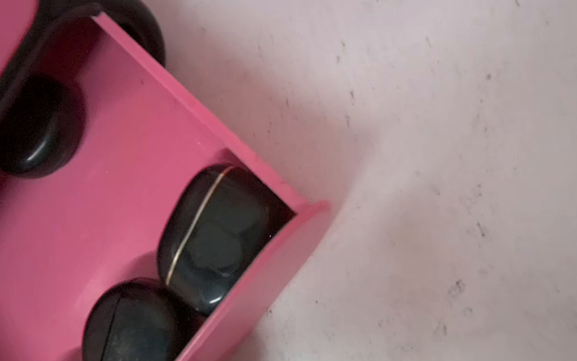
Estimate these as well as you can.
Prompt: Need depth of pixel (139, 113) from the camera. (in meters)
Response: 0.192

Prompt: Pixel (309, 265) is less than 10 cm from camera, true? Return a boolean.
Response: false

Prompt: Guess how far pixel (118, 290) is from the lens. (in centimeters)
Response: 15.7

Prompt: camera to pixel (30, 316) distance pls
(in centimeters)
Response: 19.1

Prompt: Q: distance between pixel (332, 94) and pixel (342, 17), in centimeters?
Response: 3.4

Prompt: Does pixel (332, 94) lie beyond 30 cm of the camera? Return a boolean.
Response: false

